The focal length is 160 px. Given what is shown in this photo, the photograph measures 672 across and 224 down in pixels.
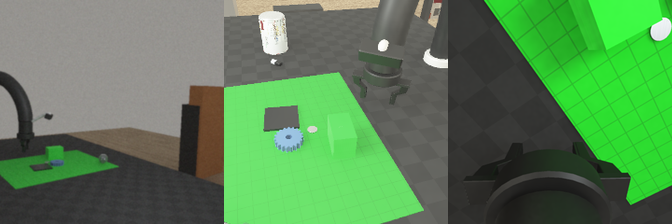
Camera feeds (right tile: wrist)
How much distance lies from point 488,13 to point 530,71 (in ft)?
0.21

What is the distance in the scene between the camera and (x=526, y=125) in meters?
0.19

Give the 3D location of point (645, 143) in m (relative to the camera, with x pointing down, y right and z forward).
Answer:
(0.040, 0.109, 0.211)

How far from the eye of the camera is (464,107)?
174 mm

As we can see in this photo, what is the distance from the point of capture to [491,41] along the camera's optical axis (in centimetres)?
15.3

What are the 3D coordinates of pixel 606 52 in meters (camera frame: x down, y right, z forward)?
(-0.060, 0.047, 0.165)

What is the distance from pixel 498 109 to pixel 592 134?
116 millimetres

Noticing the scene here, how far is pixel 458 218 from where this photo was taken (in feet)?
0.77

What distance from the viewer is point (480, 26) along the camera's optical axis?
0.15 m

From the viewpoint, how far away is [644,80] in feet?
0.59

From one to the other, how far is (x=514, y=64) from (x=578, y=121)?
0.10 metres

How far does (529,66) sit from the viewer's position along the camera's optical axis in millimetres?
165

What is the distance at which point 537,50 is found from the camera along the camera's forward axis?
15.8cm

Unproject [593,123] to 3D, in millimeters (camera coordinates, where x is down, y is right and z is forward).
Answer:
(14, 40, 194)

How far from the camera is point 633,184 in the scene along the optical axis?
23.5 cm

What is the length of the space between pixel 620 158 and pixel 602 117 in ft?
0.22

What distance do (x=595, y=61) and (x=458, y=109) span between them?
159 mm
